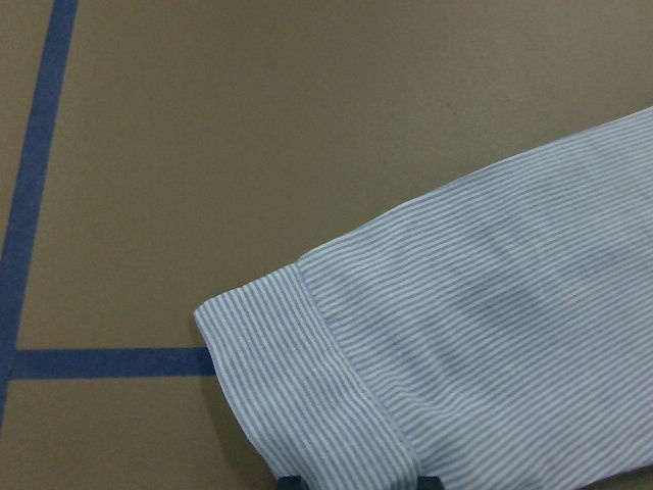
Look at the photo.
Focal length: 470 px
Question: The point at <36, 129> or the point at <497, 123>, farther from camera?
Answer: point at <497, 123>

